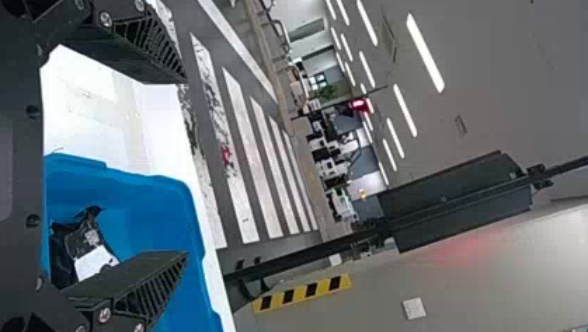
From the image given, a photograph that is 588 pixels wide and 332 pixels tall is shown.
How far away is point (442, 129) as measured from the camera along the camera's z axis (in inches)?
190.18

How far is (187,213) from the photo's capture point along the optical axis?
47.0cm

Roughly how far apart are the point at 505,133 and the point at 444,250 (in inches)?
70.42

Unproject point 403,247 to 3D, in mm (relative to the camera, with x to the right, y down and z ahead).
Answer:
(590, 439, 1630)

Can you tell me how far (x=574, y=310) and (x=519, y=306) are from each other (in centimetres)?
29.3

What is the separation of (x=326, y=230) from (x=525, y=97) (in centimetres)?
507.2

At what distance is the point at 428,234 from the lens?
160.4cm

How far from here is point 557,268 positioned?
6.379ft

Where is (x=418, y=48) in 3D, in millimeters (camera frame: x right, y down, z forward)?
(1862, -1759, 4492)

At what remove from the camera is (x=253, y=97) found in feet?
16.192

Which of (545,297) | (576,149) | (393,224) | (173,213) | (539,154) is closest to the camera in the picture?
(173,213)

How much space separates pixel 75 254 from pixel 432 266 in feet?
7.458

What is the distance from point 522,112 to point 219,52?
11.368 ft

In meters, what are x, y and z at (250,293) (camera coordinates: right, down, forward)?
(-0.340, 1.001, 2.384)

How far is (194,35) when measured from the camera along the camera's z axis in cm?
328.0

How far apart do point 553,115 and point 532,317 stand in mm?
1539

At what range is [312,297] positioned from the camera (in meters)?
2.299

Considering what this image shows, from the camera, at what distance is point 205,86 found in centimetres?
309.0

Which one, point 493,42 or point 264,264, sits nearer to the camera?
point 264,264

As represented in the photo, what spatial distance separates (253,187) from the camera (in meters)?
3.404

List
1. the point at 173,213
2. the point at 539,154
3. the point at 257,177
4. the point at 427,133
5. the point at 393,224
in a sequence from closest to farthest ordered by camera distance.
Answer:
the point at 173,213 < the point at 393,224 < the point at 539,154 < the point at 257,177 < the point at 427,133

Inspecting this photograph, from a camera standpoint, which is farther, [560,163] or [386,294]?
[560,163]

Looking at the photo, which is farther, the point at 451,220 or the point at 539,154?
the point at 539,154
